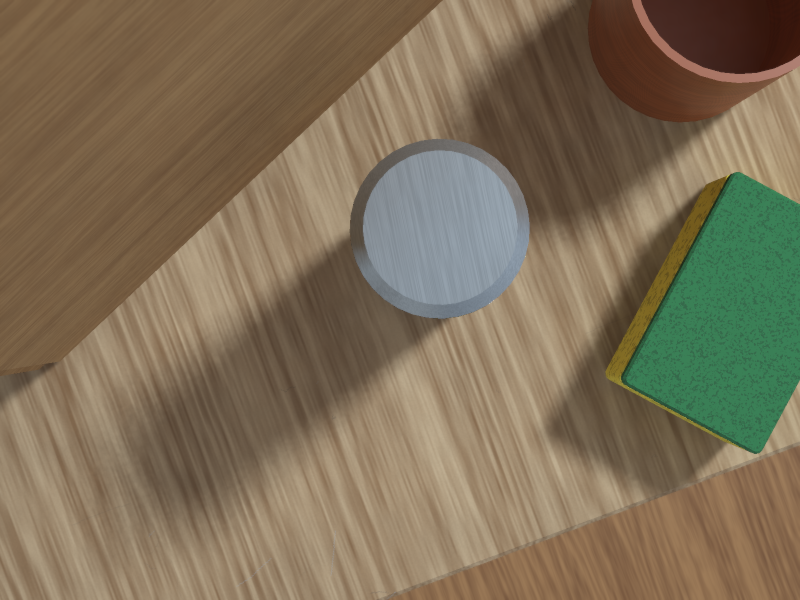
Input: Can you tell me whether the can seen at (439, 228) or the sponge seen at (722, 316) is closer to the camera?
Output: the can
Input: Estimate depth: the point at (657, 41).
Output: 0.376 metres
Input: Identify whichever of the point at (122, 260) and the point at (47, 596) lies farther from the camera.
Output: the point at (47, 596)
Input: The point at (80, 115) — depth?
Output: 0.247 metres
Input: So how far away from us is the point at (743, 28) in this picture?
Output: 0.452 metres
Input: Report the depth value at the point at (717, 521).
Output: 1.153 metres
